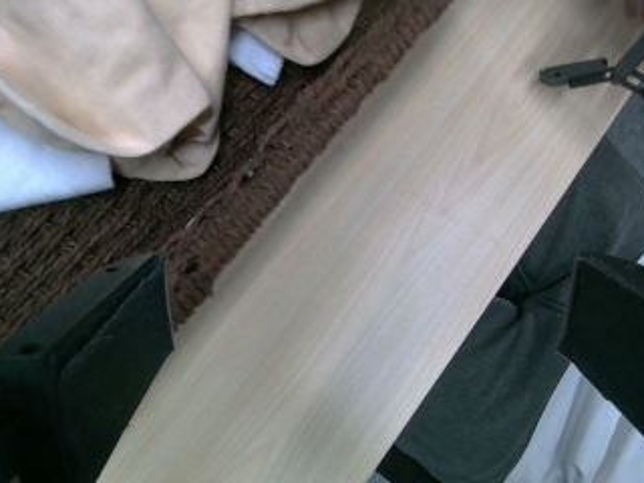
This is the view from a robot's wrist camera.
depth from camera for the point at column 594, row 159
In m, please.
The camera is 0.435 m from the point at column 594, row 159.

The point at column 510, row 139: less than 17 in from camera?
yes

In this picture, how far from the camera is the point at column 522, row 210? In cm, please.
About 31.0 cm.

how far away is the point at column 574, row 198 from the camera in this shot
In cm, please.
Approximately 42.7 cm.

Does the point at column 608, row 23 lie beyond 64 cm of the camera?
no

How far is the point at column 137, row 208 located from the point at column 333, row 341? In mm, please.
I get 138 mm.

